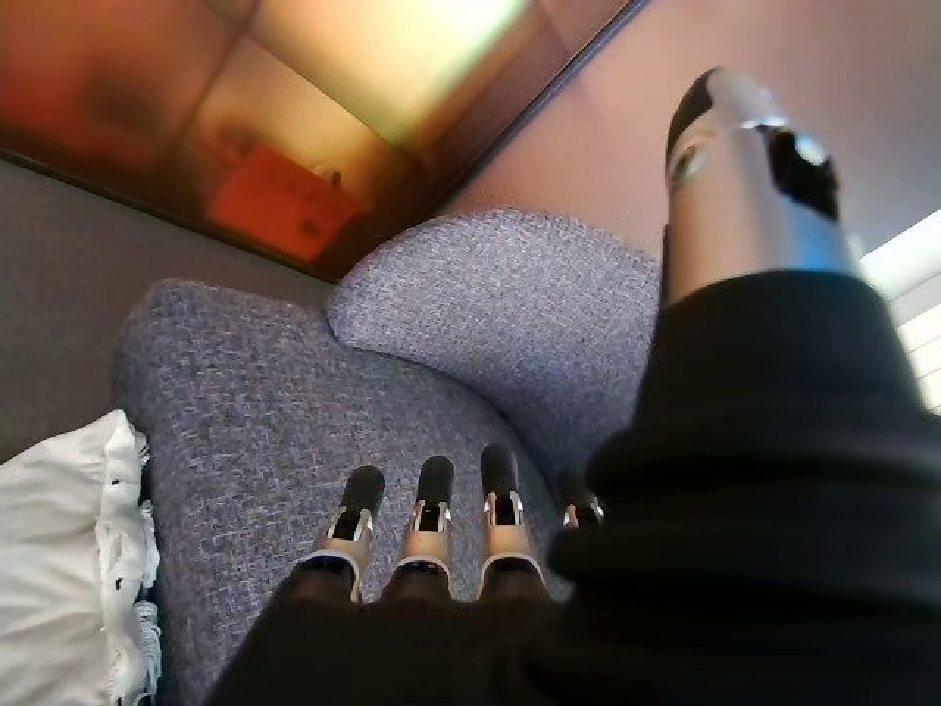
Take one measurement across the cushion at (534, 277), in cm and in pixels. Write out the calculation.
Real size ≈ 29.9 cm
Opposite edges: (465, 382), (572, 220)
Size in the image = √((572 − 465)² + (382 − 220)²) = 194 px
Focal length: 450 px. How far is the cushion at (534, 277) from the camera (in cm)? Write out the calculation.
Distance from the camera = focal length × real size ÷ size in the image = 450 × 29.9 ÷ 194 = 69.4 cm
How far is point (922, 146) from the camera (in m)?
0.68
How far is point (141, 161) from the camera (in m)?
0.92
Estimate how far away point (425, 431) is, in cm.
58.9
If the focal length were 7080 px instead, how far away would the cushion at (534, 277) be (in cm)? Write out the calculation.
Distance from the camera = focal length × real size ÷ size in the image = 7080 × 29.9 ÷ 194 = 1091.2 cm
